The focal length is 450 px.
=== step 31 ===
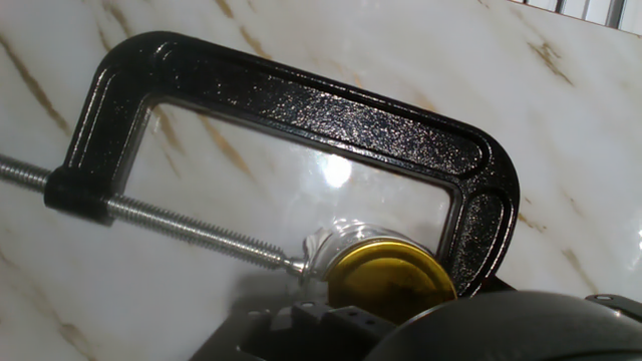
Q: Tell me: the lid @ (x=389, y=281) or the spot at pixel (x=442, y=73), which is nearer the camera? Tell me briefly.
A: The lid @ (x=389, y=281) is closer to the camera.
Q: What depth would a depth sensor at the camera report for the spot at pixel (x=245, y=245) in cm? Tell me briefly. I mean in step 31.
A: Somewhere near 30.2 cm.
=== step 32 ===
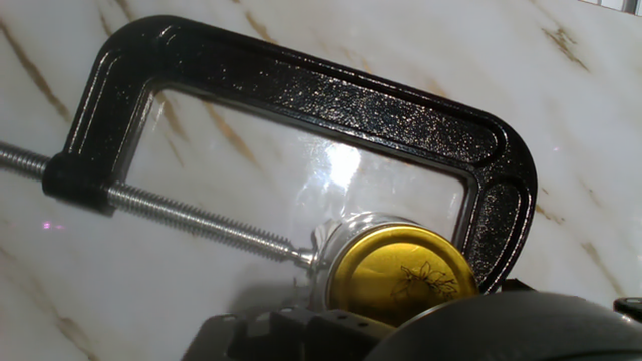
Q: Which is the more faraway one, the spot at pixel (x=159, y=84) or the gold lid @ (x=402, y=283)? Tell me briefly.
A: I think the spot at pixel (x=159, y=84).
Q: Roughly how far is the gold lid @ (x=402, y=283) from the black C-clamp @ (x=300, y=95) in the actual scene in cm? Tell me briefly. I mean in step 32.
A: 14.3 cm or so.
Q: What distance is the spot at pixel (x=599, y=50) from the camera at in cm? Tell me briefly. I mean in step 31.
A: Approximately 33.5 cm.
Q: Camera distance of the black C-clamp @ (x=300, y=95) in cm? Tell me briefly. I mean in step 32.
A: 29.8 cm.
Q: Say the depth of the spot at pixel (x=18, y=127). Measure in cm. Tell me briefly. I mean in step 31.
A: 30.8 cm.
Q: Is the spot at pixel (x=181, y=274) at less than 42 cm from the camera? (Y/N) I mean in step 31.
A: Y
